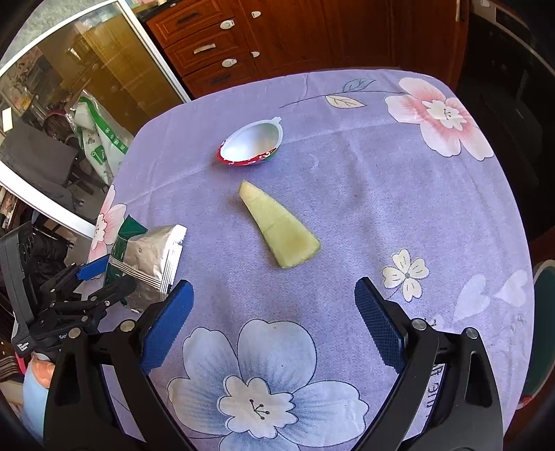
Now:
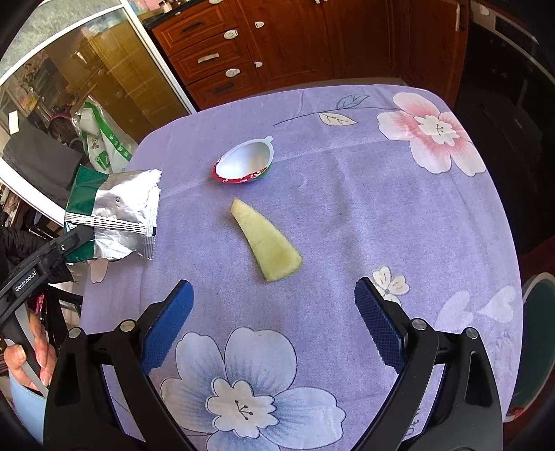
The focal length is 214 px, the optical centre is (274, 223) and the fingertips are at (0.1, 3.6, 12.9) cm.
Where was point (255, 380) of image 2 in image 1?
[272, 376]
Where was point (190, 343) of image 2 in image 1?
[199, 340]
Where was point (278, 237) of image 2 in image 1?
[291, 221]
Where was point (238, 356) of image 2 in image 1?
[252, 351]
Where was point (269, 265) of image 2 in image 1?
[282, 251]
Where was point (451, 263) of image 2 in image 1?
[467, 246]
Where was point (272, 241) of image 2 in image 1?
[285, 225]
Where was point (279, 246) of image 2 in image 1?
[293, 230]
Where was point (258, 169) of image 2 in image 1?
[266, 150]
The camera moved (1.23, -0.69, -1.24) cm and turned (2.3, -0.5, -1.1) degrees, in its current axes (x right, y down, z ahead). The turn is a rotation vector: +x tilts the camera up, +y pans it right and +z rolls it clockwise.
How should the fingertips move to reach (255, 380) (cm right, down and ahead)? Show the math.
Match in image 1: (272, 376)
Lens distortion: too large to triangulate
Depth by eye: about 13.8 cm
Right of the camera: about -1.5 cm
Down from the camera: about 12.7 cm
From the fingertips = (right, down, depth) - fingertips = (-1.5, 12.7, 13.8) - (0.1, 3.6, 12.9) = (-1.6, 9.1, 0.9) cm
Would closing now pinch that exact spot? no
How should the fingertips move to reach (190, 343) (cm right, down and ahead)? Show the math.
Match in image 1: (199, 340)
Lens distortion: too large to triangulate
Depth by eye: about 16.4 cm
Right of the camera: about -7.8 cm
Down from the camera: about 11.2 cm
From the fingertips = (right, down, depth) - fingertips = (-7.8, 11.2, 16.4) - (0.1, 3.6, 12.9) = (-7.9, 7.6, 3.5) cm
Would closing now pinch that exact spot? no
